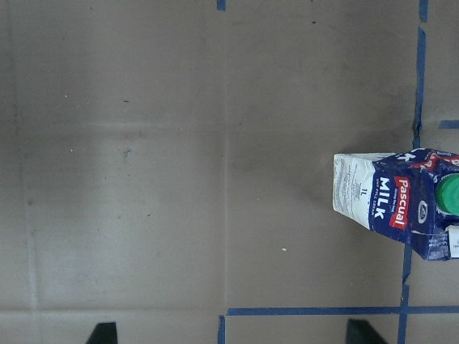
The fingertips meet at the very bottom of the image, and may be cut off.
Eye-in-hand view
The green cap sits 8.4 in from the gripper's fingertips.
